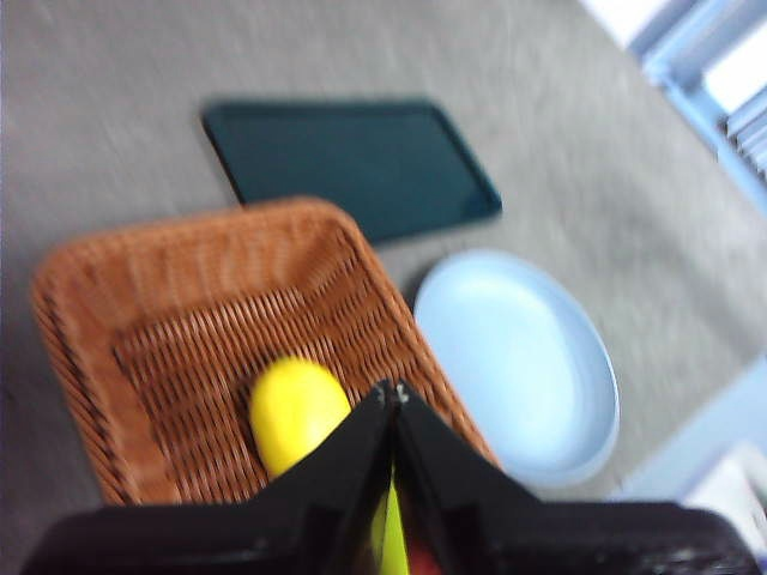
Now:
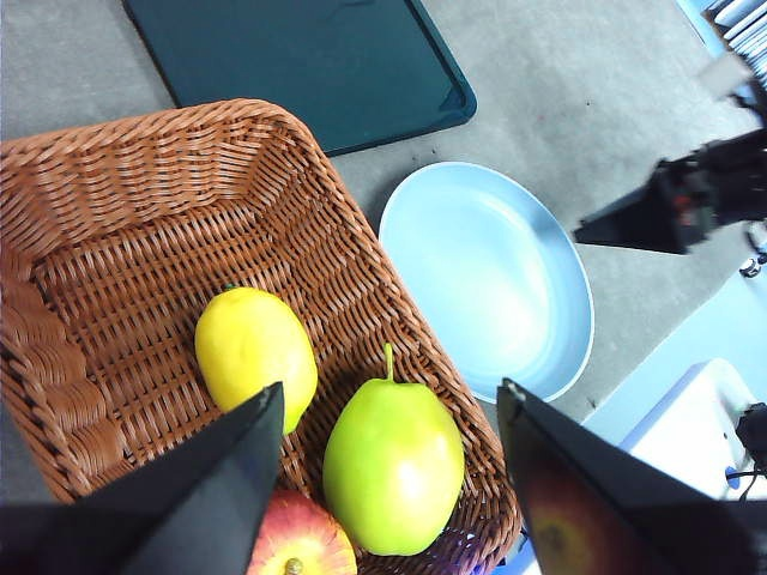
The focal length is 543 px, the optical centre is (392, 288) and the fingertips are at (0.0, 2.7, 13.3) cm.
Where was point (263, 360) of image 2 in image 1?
[310, 426]
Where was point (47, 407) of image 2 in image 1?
[124, 461]
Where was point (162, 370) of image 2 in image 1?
[216, 434]
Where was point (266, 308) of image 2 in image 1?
[315, 378]
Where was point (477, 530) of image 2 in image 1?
out of view
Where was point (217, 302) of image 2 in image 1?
[272, 372]
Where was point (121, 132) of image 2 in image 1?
[201, 229]
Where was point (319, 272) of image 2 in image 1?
[359, 348]
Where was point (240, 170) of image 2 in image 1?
[295, 259]
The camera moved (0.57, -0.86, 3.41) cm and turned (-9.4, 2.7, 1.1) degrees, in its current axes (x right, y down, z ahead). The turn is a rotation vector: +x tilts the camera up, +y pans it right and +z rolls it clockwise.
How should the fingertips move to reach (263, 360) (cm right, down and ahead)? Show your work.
Same point in image 1: (310, 426)
Lens distortion: small
Without the rotation = (310, 426) rotated by (9.4, -2.7, -1.1) degrees = (288, 337)
Disparity in x = 288 - 263 = 25 px
Pixels from centre = 288 - 392 = -104 px
Depth = (focal length * move right - pixels from centre * move ahead) / disparity = (543 * 0.57 - (-104) * 3.41) / 25 = (309.51 - (-354.64)) / 25 = 664.15 / 25 = 26.6 cm
Right of the camera = (x - centre x) * depth / focal length = (263 - 392) * 26.6 / 543 = -6.3 cm
Down from the camera = (y - centre y) * depth / focal length = (360 - 288) * 26.6 / 543 = 3.5 cm
Offset = (right, down, depth) - fingertips = (-6.3, 3.5, 26.6) - (0.0, 2.7, 13.3) = (-6.3, 0.8, 13.3) cm
Between the fingers? no
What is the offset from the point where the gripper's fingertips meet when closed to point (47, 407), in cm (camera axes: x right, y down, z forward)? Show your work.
Same point in image 1: (124, 461)
Lens distortion: small
Without the rotation = (124, 461) rotated by (9.4, -2.7, -1.1) degrees = (105, 375)
Disparity in x = 105 - 47 = 58 px
Pixels from centre = 105 - 392 = -287 px
Depth = (focal length * move right - pixels from centre * move ahead) / disparity = (543 * 0.57 - (-287) * 3.41) / 58 = (309.51 - (-978.67)) / 58 = 1288.18 / 58 = 22.2 cm
Right of the camera = (x - centre x) * depth / focal length = (47 - 392) * 22.2 / 543 = -14.1 cm
Down from the camera = (y - centre y) * depth / focal length = (407 - 288) * 22.2 / 543 = 4.9 cm
Offset = (right, down, depth) - fingertips = (-14.1, 4.9, 22.2) - (0.0, 2.7, 13.3) = (-14.1, 2.2, 8.9) cm
Between the fingers? no
